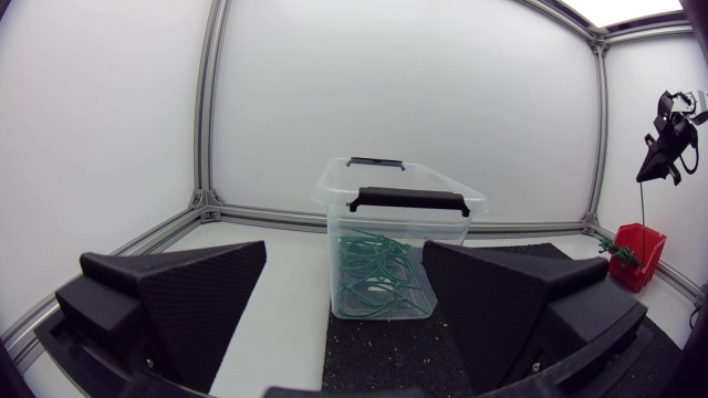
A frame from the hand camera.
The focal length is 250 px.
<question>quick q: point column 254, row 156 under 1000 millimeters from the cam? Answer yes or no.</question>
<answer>yes</answer>
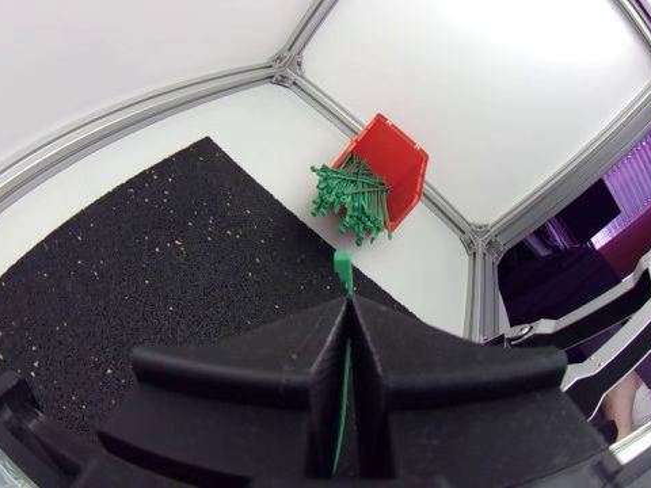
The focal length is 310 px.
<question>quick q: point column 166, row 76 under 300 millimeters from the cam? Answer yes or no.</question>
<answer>no</answer>
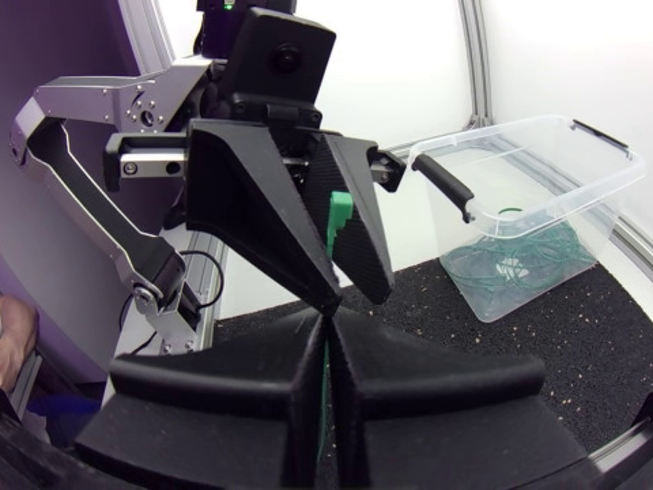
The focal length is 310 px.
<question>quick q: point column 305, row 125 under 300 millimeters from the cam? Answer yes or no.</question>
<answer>yes</answer>
